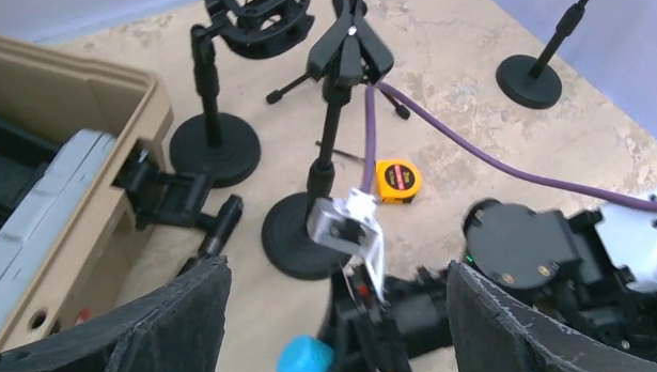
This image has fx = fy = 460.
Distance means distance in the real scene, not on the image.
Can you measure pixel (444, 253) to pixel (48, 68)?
44.9 cm.
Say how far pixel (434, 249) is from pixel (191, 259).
27.9 cm.
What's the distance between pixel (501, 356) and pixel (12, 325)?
31.2 cm.
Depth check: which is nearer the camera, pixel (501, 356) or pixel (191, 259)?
Pixel (501, 356).
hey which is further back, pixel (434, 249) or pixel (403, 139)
Pixel (403, 139).
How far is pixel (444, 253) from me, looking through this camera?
55.2 cm.
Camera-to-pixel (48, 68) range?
42.1 cm.
